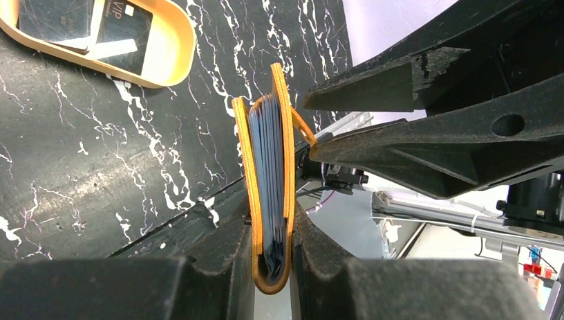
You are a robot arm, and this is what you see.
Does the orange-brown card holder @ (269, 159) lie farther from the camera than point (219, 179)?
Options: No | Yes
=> No
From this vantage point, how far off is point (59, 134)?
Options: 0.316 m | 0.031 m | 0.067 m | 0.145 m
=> 0.316 m
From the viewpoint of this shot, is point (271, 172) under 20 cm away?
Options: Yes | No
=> Yes
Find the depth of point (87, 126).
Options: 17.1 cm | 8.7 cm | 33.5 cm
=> 33.5 cm
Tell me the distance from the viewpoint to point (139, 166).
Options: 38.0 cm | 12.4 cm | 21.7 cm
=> 38.0 cm
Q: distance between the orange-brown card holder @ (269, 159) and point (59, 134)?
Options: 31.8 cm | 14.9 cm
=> 31.8 cm
